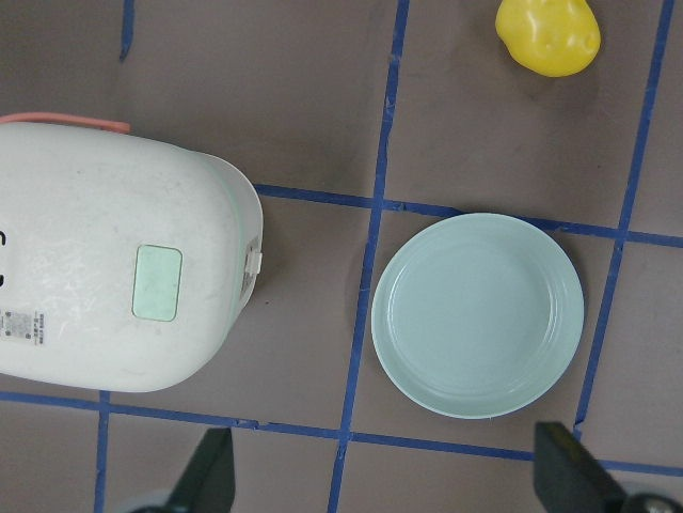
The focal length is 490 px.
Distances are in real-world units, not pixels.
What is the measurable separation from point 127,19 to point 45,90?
0.331 ft

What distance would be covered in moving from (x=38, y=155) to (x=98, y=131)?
36 mm

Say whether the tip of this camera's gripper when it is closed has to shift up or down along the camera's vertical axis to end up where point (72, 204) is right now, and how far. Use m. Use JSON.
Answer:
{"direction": "up", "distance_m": 0.088}

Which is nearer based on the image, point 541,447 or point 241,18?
point 541,447

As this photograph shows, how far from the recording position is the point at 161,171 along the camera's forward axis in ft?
0.94

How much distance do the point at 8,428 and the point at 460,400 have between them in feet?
1.53

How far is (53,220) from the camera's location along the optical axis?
285 millimetres

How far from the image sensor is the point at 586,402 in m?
0.51

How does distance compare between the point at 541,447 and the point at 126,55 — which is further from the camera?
the point at 126,55

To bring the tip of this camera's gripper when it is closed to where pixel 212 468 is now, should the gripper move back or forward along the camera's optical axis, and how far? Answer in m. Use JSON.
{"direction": "back", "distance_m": 0.035}

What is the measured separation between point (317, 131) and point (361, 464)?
34.1 cm

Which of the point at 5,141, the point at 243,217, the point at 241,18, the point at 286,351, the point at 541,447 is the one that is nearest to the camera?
the point at 541,447

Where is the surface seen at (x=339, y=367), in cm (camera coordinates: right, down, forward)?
(-0.8, 11.5, 49.8)

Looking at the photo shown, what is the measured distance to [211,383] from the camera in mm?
500

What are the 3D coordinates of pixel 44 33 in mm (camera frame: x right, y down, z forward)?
(-276, -200, 445)

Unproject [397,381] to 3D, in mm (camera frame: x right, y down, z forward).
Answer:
(48, 123, 474)

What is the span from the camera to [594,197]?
47.4 centimetres

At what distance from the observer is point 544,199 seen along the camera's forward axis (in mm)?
473

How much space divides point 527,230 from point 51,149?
0.38 m

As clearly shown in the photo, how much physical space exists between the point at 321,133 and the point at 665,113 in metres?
0.32

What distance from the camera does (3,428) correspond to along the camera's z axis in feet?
1.66

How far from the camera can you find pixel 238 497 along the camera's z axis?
52.1 cm

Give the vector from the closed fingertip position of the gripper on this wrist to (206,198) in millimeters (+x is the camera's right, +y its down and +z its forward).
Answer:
(-95, -93, 135)

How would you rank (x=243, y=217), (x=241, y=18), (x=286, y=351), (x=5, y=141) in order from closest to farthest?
(x=5, y=141)
(x=243, y=217)
(x=241, y=18)
(x=286, y=351)

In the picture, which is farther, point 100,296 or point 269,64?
point 269,64

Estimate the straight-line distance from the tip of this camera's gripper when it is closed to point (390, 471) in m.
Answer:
0.40

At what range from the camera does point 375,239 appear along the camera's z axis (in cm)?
47.8
